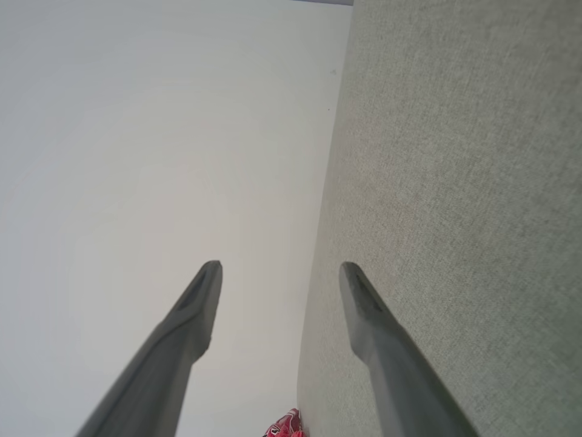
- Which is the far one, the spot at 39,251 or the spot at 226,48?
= spot at 39,251
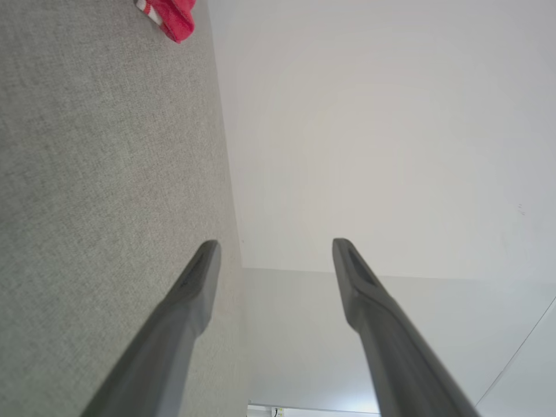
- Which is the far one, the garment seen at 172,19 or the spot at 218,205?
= spot at 218,205
